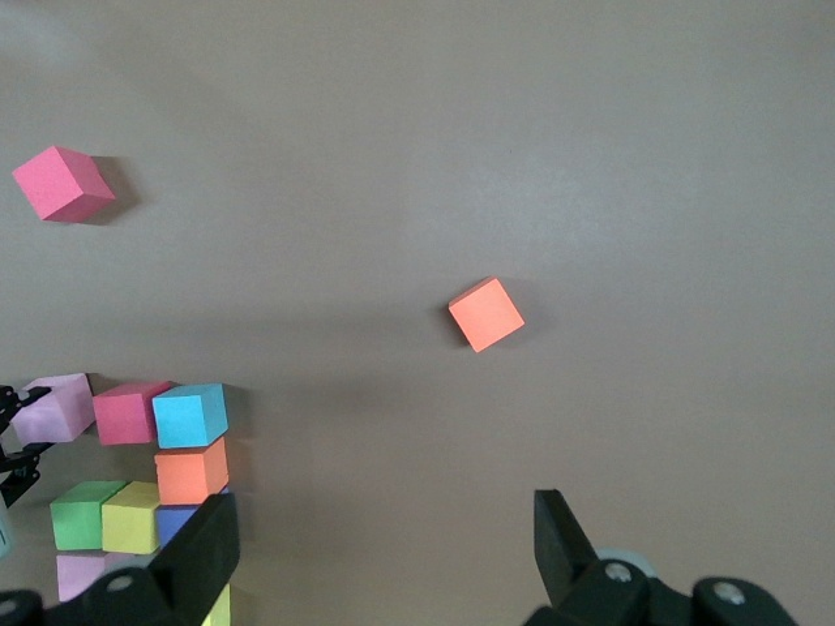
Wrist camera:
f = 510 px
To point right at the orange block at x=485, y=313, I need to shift nine centimetres to the right and two centimetres up.
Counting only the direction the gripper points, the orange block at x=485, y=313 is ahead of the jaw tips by thirty-nine centimetres.
